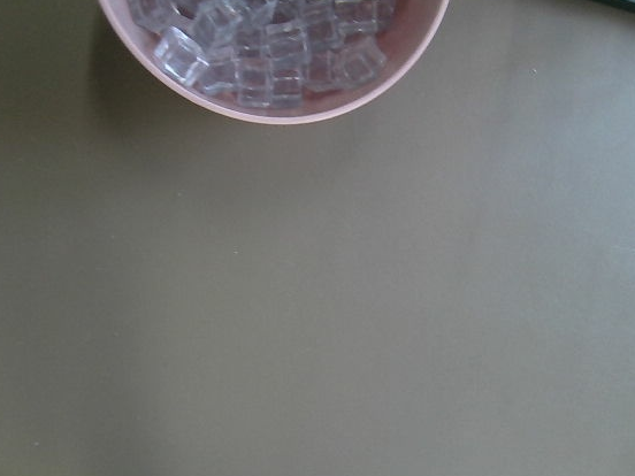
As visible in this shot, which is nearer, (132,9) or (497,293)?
(132,9)

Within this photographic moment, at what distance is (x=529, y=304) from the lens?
437 millimetres

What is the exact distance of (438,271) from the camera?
0.418 metres

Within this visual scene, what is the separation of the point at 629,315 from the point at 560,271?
78 millimetres

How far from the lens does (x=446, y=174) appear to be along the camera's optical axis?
41.3cm

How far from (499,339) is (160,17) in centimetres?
34.2

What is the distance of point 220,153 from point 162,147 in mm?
40

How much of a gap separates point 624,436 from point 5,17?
0.579 m

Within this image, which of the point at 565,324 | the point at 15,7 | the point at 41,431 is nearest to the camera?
the point at 15,7

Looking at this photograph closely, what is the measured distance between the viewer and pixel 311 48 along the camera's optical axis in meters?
0.326

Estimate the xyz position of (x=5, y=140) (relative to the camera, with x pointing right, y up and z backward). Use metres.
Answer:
(-0.207, 0.065, -0.346)

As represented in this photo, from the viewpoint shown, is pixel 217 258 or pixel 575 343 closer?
pixel 217 258

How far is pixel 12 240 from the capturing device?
353 millimetres

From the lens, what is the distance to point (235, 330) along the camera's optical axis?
0.389m

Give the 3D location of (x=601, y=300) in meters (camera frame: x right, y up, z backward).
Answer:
(0.236, -0.052, -0.450)

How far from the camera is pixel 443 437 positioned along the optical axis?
1.414ft

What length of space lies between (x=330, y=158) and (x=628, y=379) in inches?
12.65

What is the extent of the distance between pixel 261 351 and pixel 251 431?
0.062 meters

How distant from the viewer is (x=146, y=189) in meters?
0.368

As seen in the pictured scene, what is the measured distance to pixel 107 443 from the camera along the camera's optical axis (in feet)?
1.236

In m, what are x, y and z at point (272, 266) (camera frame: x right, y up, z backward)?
(-0.034, -0.021, -0.391)

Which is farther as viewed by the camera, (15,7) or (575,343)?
(575,343)

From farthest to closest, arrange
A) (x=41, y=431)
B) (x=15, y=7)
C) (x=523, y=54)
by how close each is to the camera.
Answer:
(x=523, y=54) > (x=41, y=431) > (x=15, y=7)
